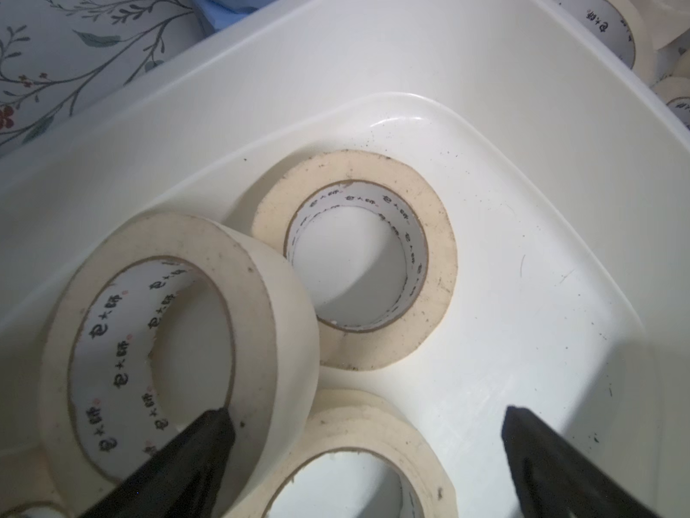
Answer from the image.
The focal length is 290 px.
> What's the straight distance from the flat roll seen at (x=353, y=260) over to the tilted roll seen at (x=164, y=341) in cm? Round it. Tell me briefly.
12 cm
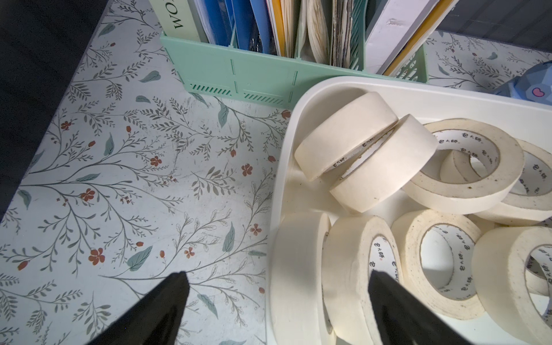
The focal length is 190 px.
> What's the straight distance from pixel (x=158, y=32) over to the mint-green file organiser seen at (x=254, y=78) in cm? Round it. Tell me briefly.
21 cm
